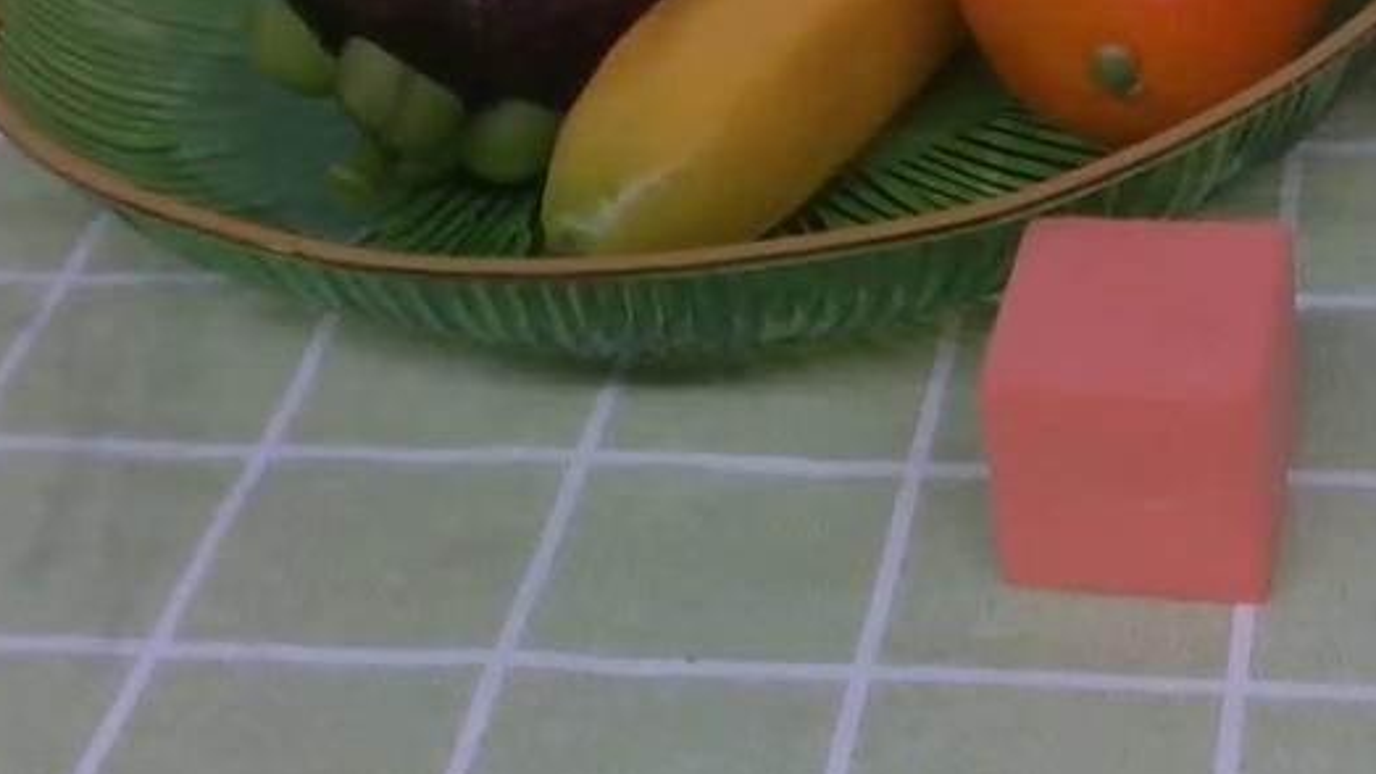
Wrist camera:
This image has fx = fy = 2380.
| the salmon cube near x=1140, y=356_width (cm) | 4 |
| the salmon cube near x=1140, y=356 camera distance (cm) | 29 |
